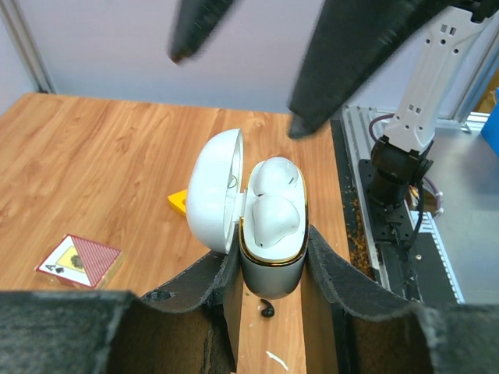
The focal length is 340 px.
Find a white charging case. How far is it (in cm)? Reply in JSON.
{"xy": [267, 206], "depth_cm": 10.7}
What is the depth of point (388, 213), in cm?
59.3
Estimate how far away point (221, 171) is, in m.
0.103
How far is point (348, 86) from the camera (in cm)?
9.5
